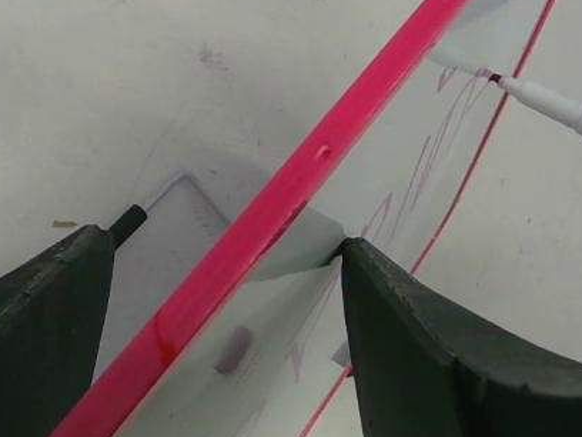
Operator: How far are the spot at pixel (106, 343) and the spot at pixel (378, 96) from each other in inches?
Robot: 9.6
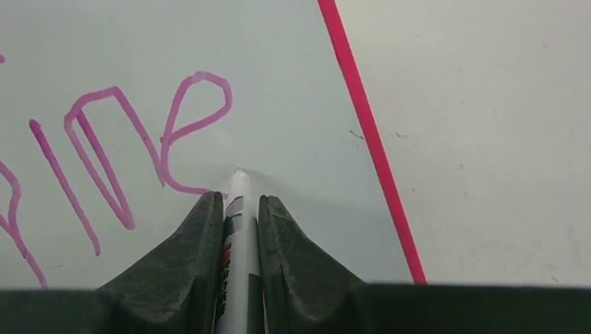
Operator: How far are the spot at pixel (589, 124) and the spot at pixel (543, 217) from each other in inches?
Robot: 3.4
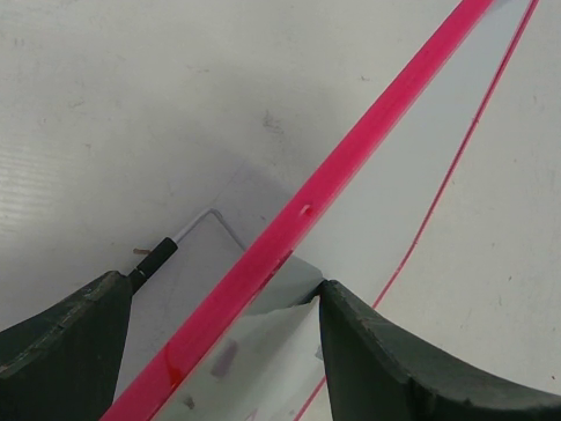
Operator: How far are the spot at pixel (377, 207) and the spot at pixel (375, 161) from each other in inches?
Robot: 1.1
